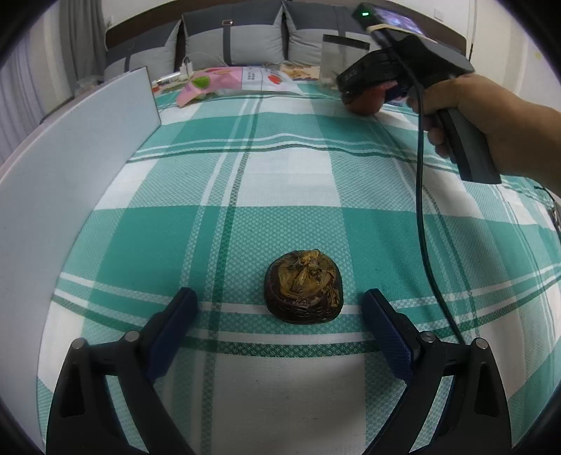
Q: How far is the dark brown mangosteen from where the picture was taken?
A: 93 mm
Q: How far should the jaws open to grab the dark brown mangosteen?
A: 38 mm
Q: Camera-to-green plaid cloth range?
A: 175 mm
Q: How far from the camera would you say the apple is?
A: 242 mm
